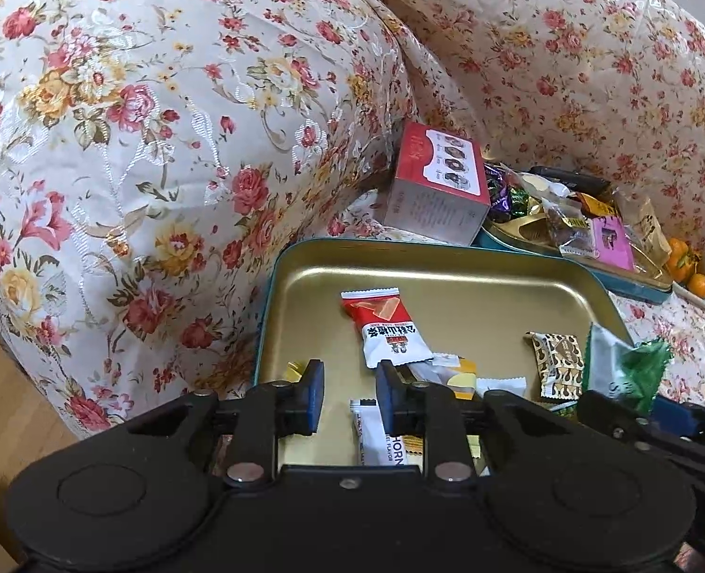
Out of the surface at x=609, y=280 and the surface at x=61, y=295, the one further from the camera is the surface at x=609, y=280.
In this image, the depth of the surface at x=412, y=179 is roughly 0.318 meters.
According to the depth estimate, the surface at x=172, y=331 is 0.171 meters from the camera.
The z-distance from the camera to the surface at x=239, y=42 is 0.169 meters.
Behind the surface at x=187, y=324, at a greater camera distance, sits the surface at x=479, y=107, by 0.235 meters.
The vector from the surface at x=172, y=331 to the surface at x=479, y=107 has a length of 0.453 meters.
